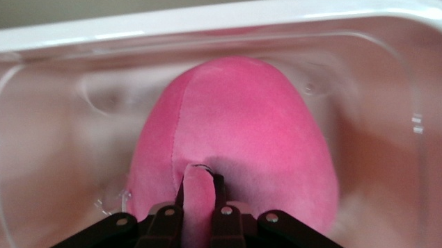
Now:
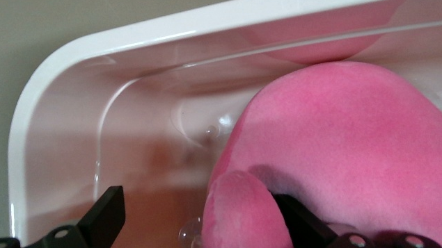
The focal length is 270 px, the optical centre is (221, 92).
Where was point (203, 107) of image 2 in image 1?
[106, 80]
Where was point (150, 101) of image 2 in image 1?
[50, 76]
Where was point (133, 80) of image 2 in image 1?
[25, 63]
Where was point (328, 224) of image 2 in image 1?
on the gripper
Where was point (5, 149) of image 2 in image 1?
out of view
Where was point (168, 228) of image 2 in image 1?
[75, 181]
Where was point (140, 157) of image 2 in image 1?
[44, 124]
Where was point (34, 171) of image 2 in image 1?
out of view
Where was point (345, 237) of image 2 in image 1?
on the gripper
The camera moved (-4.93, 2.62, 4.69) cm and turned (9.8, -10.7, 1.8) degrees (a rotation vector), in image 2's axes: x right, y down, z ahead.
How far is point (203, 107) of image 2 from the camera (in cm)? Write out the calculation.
Match in image 1: (106, 80)
Lens distortion: small
Corrected for the turn = (106, 80) rotated by (-9.8, 10.7, -1.8) degrees = (162, 129)
Shift in x = 162 − 203 = -41 px
Pixels from centre = 162 − 221 = -59 px
Depth = (focal length × move right − pixels from centre × move ahead) ÷ shift = (270 × (-4.93) − (-59) × 4.69) ÷ (-41) = (-1331.1 − (-276.71)) ÷ (-41) = -1054.39 ÷ (-41) = 25.7 cm
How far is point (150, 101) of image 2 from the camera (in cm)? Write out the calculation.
Match in image 1: (50, 76)
Lens distortion: small
Corrected for the turn = (50, 76) rotated by (-9.8, 10.7, -1.8) degrees = (113, 126)
Shift in x = 113 − 150 = -37 px
Pixels from centre = 113 − 221 = -108 px
Depth = (focal length × move right − pixels from centre × move ahead) ÷ shift = (270 × (-4.93) − (-108) × 4.69) ÷ (-37) = (-1331.1 − (-506.52)) ÷ (-37) = -824.58 ÷ (-37) = 22.3 cm
